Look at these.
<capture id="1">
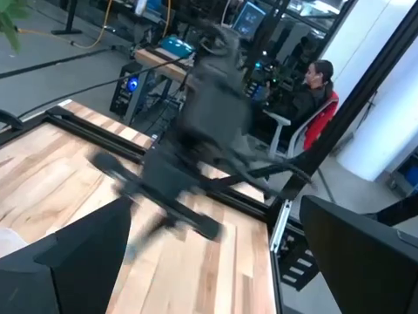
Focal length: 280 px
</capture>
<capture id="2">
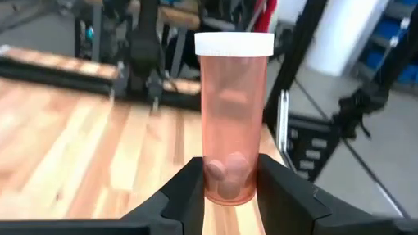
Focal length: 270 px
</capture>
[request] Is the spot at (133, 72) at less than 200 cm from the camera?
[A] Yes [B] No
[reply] [A]
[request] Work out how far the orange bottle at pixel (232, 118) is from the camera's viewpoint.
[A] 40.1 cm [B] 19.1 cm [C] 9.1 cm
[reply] [C]
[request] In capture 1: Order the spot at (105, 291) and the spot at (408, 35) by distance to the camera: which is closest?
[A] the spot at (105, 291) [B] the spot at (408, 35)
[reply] [A]
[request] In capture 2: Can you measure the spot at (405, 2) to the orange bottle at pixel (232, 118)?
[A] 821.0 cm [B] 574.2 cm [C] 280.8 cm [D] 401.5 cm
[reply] [B]
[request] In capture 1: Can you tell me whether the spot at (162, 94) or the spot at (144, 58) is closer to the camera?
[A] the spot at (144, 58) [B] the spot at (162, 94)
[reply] [A]
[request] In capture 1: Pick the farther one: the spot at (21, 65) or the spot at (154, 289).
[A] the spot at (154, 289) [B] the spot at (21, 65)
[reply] [B]
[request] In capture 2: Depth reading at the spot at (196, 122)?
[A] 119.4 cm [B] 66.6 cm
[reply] [B]
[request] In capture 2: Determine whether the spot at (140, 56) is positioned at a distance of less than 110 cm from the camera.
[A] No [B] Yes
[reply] [B]
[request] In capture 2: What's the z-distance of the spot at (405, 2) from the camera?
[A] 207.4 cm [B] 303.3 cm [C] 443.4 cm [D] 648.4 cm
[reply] [C]
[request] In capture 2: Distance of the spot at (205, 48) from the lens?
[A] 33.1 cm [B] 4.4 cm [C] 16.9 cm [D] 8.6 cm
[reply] [D]
